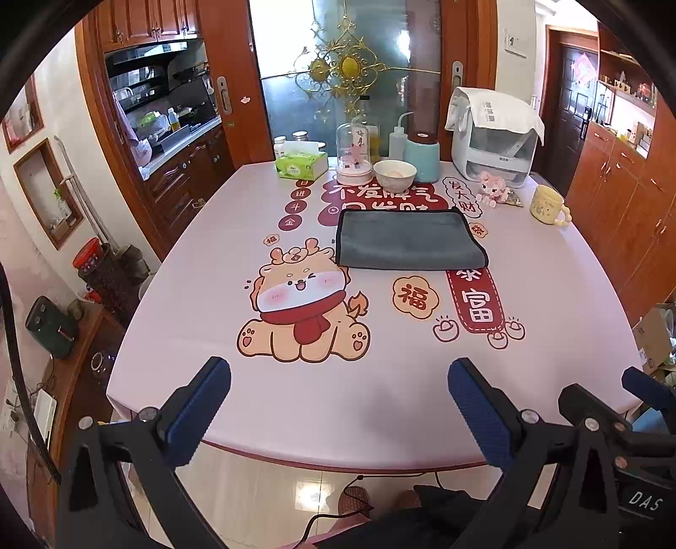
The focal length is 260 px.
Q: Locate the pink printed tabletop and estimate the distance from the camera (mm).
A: column 260, row 401, 330 mm
